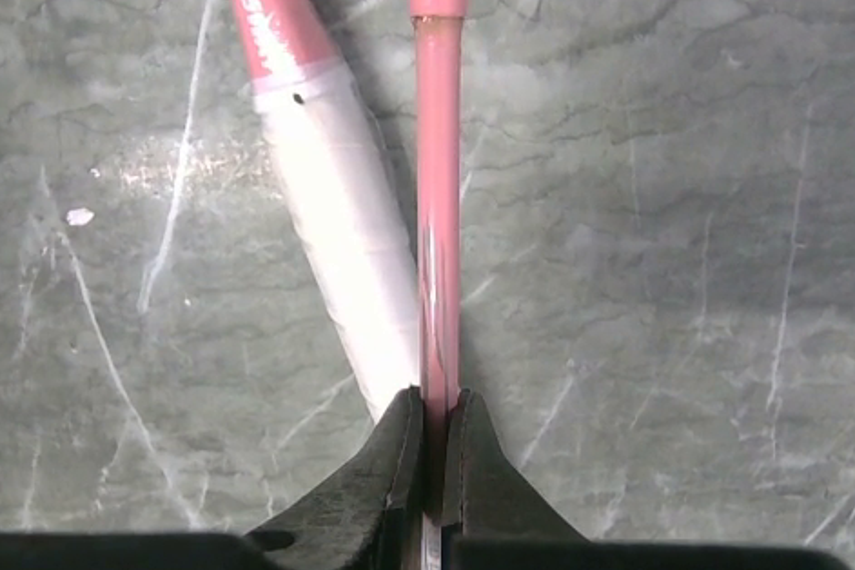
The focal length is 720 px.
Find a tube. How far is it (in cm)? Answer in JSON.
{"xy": [327, 153], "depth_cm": 16.8}
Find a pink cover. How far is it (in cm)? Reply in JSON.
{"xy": [282, 31], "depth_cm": 15.8}
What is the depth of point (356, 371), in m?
0.199
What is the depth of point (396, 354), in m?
0.191
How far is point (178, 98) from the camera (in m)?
0.187
